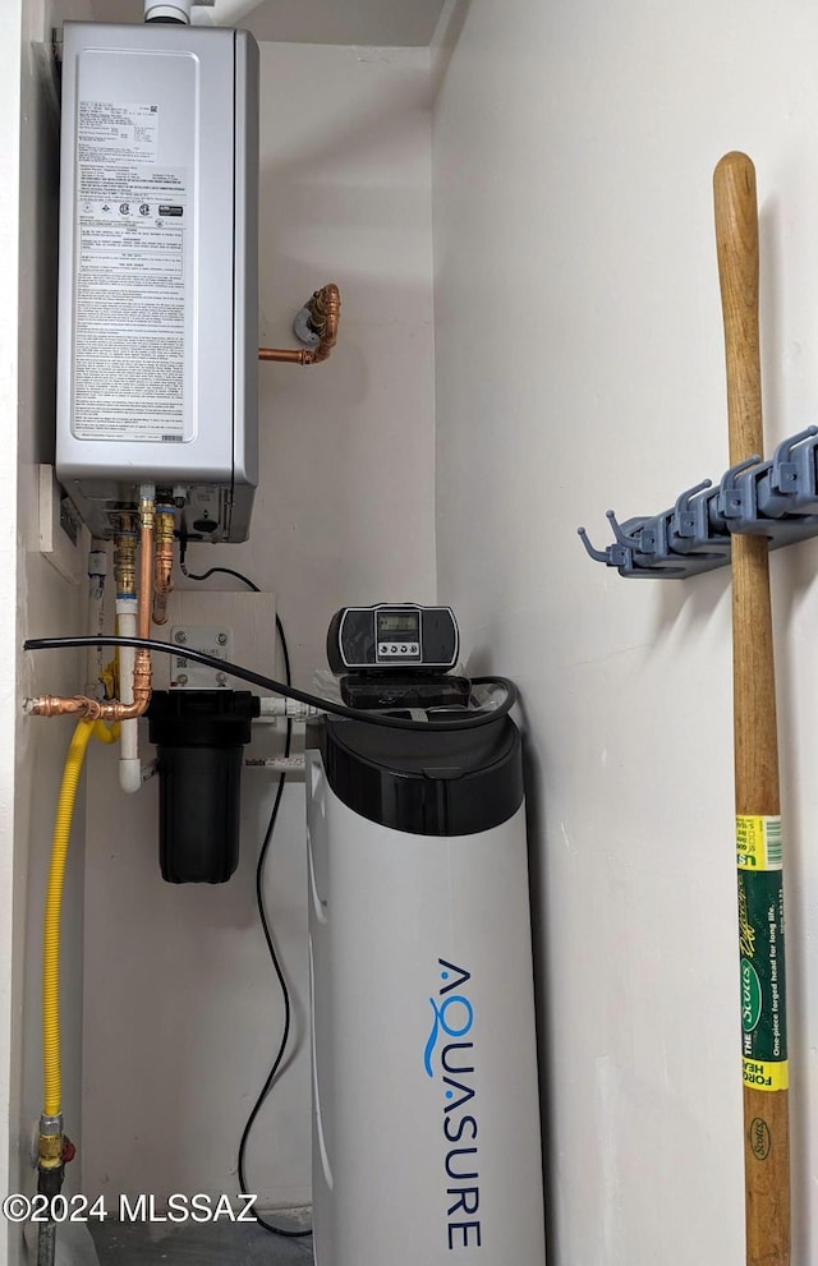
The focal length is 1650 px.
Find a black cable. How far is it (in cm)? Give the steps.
Pixel: (262, 905)
Edges: (247, 578), (277, 1232)
Size in pixels = sqrt((277 - 247)**2 + (1232 - 578)**2) = 655 px
Physical size ~ 103.0 cm
Depth = focal length * physical size / size in pixels = 1650 * 103.0 / 655 = 259.5 cm
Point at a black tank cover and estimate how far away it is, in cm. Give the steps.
Pixel: (424, 776)
Edges: (309, 745), (522, 788)
Size in pixels = sqrt((522 - 309)**2 + (788 - 745)**2) = 217 px
Physical size ~ 26.2 cm
Depth = focal length * physical size / size in pixels = 1650 * 26.2 / 217 = 199.2 cm
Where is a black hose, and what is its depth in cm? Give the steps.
Pixel: (303, 694)
Edges: (27, 640), (502, 717)
Size in pixels = sqrt((502 - 27)**2 + (717 - 640)**2) = 481 px
Physical size ~ 59.7 cm
Depth = focal length * physical size / size in pixels = 1650 * 59.7 / 481 = 204.8 cm
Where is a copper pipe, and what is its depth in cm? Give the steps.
Pixel: (141, 654)
Edges: (87, 718), (151, 501)
Size in pixels = sqrt((151 - 87)**2 + (718 - 501)**2) = 226 px
Physical size ~ 28.9 cm
Depth = focal length * physical size / size in pixels = 1650 * 28.9 / 226 = 211.0 cm
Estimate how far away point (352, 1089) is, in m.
1.96
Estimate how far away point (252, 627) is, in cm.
265.0
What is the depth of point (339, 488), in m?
2.74
